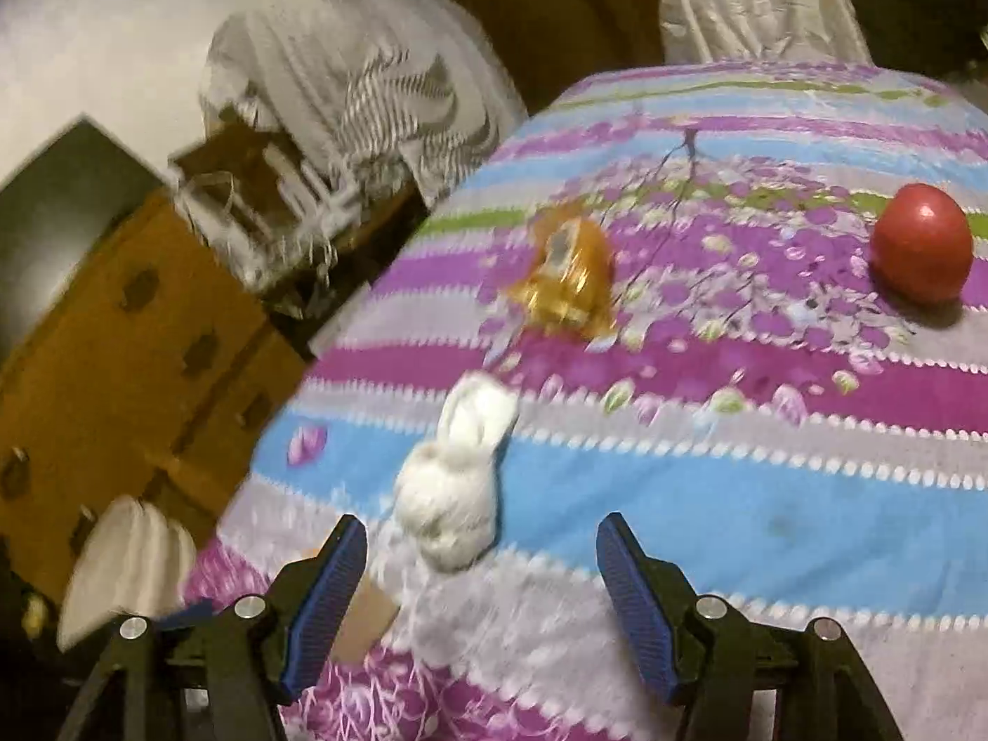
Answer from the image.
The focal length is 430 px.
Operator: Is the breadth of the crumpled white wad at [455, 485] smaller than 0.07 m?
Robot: Yes.
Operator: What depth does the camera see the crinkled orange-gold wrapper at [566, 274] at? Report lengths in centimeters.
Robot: 23.3 cm.
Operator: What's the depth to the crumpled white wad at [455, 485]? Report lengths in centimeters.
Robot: 16.8 cm.
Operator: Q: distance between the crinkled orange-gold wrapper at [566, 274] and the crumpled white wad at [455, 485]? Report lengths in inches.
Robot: 5.4 in.
